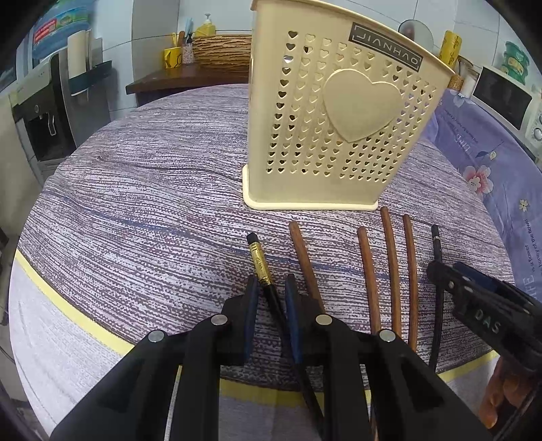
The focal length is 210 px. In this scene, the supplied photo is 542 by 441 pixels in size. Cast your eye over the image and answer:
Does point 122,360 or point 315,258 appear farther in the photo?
point 315,258

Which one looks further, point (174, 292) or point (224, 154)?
point (224, 154)

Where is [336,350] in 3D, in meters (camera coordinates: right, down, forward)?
(0.022, 0.042, 0.060)

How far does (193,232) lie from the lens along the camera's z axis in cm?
14.6

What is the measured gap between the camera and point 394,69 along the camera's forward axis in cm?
7.8

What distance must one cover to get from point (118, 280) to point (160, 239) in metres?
0.045

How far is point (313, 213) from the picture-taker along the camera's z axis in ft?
0.569

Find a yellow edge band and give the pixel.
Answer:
(68,312)

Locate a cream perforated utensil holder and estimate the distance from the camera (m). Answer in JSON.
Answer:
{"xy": [339, 119], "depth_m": 0.109}

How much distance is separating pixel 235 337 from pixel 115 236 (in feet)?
0.438

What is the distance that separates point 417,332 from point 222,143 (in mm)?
268

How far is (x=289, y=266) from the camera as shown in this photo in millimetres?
140

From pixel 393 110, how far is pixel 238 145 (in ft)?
0.562

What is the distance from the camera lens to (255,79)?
0.298 feet

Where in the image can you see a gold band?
[261, 265]

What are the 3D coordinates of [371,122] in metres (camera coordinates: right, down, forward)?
(0.065, -0.068, 0.111)

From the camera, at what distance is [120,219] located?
0.143 meters

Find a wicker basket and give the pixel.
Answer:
[220, 51]

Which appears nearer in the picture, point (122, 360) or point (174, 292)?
point (122, 360)

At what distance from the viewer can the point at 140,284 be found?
0.115 meters

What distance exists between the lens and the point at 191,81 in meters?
0.505
